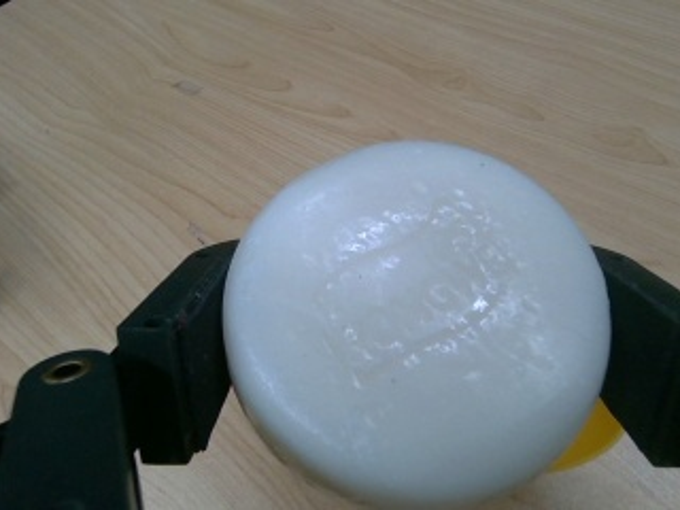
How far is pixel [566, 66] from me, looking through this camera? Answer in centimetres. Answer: 27.7
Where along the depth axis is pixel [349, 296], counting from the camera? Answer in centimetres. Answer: 7.2
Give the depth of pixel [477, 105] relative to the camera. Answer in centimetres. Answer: 26.9
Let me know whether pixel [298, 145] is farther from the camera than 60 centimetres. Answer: no
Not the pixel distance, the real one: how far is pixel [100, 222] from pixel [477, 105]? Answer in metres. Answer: 0.224
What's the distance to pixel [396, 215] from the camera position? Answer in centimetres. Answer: 7.7
